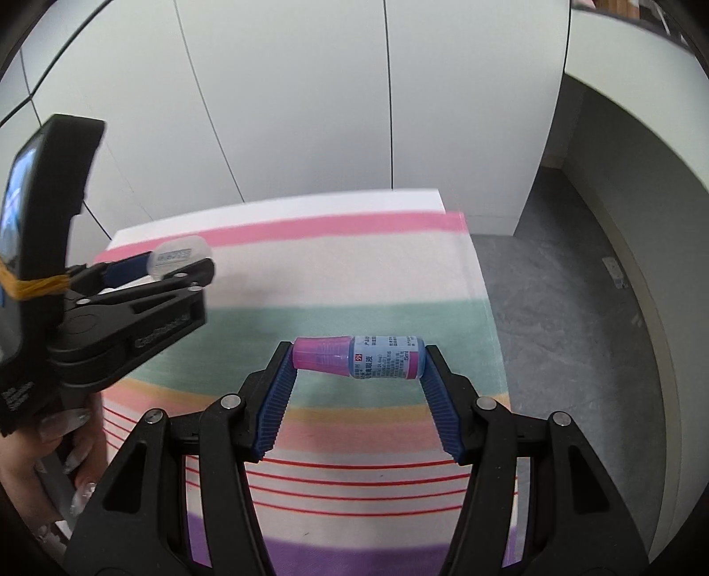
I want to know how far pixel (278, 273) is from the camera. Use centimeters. roughly 25.5 cm
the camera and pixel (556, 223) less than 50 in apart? yes
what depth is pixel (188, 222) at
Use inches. roughly 12.8 in
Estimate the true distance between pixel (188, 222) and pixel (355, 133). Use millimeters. roughly 463 mm
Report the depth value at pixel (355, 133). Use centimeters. roughly 60.7 cm
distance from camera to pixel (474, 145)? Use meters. roughly 0.598 m
